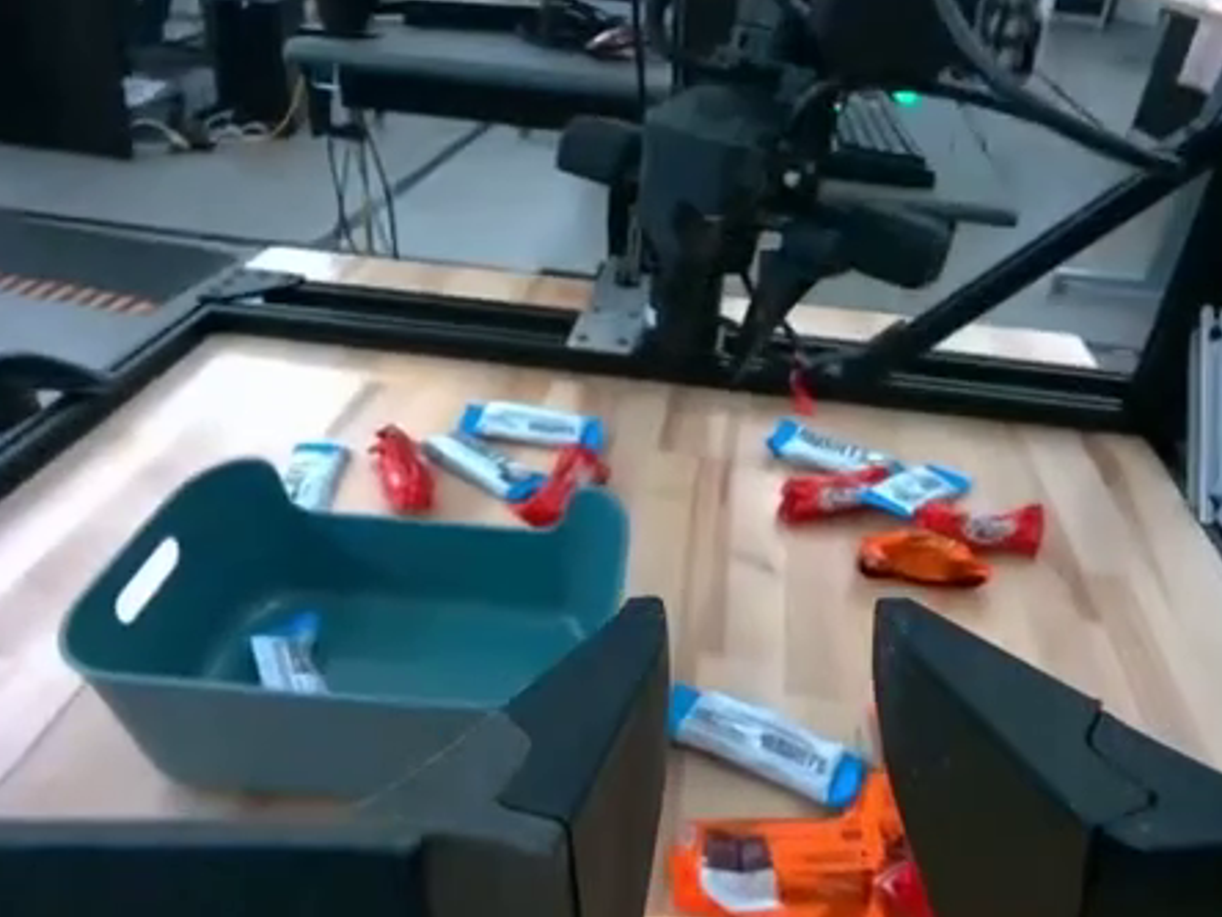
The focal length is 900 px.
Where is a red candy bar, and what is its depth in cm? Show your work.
Position in the image: (994, 530)
Opposite edges: (937, 531), (1041, 531)
Size in pixels = 1041 - 937 = 104 px
Physical size ≈ 6.5 cm
Depth = focal length * physical size / size in pixels = 900 * 6.5 / 104 = 56.2 cm
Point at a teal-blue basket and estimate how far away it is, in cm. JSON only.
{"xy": [455, 607], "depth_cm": 44.8}
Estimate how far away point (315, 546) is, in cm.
43.8
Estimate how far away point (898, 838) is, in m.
0.352
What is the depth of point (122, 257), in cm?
281.3
